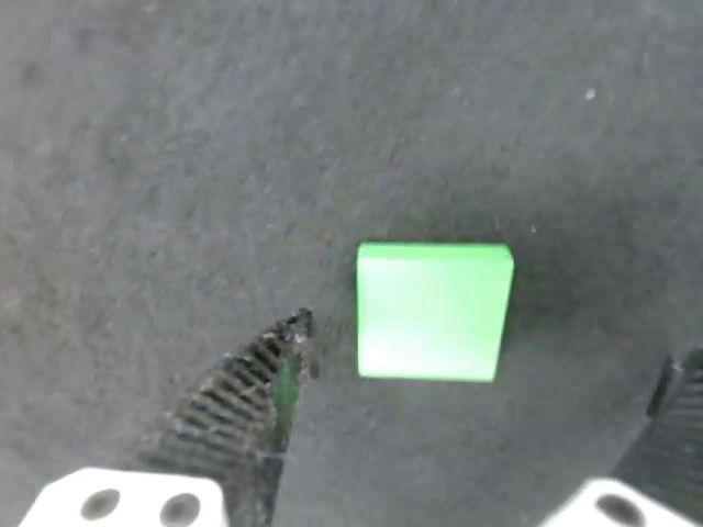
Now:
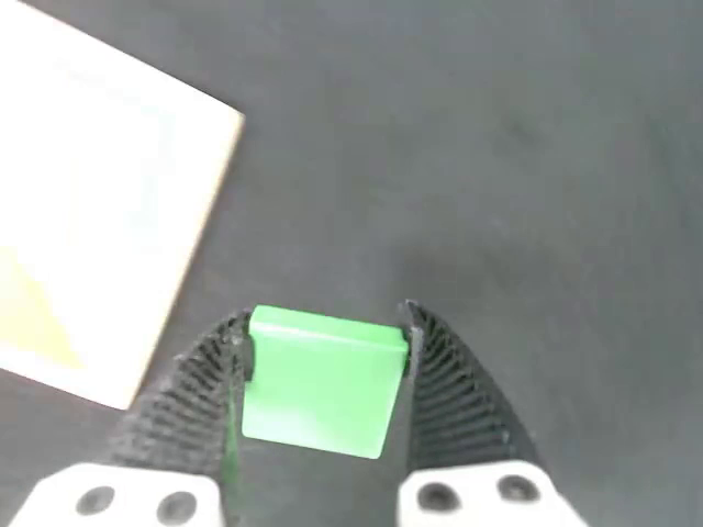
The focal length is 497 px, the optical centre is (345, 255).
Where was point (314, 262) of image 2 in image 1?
[138, 86]
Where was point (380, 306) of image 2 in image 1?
[274, 142]
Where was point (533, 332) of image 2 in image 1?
[561, 133]
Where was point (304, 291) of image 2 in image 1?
[144, 141]
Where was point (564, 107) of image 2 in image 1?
out of view
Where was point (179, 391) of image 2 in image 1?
on the gripper
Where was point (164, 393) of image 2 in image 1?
on the gripper
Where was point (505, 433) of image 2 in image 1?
on the gripper
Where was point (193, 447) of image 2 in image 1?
on the gripper
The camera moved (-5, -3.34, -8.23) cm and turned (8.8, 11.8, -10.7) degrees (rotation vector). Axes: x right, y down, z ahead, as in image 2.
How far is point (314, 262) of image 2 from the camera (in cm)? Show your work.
Match in image 1: (138, 86)
Lens distortion: small
Corrected for the turn = (138, 86) rotated by (-8.8, -11.8, 10.7) degrees = (51, 107)
Shift in x = 51 - 314 = -263 px
Pixels from centre = 51 - 345 = -294 px
Depth = (focal length * move right - pixels from centre * move ahead) / shift = (497 * (-5) - (-294) * (-8.23)) / (-263) = (-2485 - 2419.62) / (-263) = -4904.62 / (-263) = 18.6 cm
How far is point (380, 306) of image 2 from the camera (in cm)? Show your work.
Match in image 1: (274, 142)
Lens distortion: small
Corrected for the turn = (274, 142) rotated by (-8.8, -11.8, 10.7) degrees = (185, 195)
Shift in x = 185 - 380 = -195 px
Pixels from centre = 185 - 345 = -160 px
Depth = (focal length * move right - pixels from centre * move ahead) / shift = (497 * (-5) - (-160) * (-8.23)) / (-195) = (-2485 - 1316.8) / (-195) = -3801.8 / (-195) = 19.5 cm
